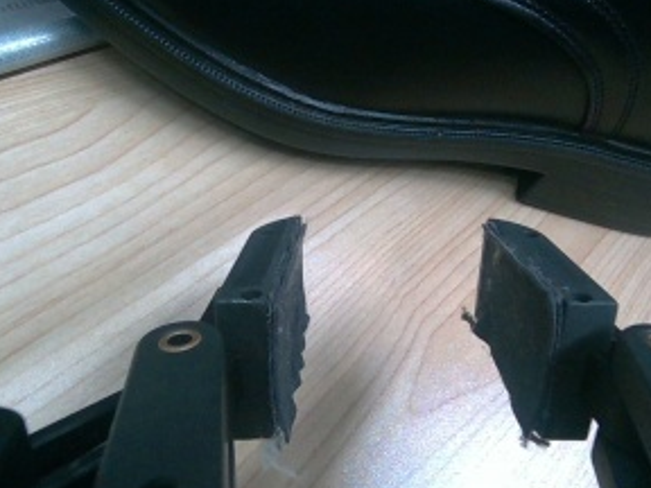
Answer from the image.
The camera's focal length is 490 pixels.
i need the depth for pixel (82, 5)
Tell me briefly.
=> The depth is 14.3 cm.
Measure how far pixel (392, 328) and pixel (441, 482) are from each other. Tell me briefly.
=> 4.1 cm
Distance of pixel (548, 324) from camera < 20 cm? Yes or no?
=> yes
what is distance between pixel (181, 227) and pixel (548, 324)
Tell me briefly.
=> 10.3 cm
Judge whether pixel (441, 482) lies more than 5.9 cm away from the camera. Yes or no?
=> yes
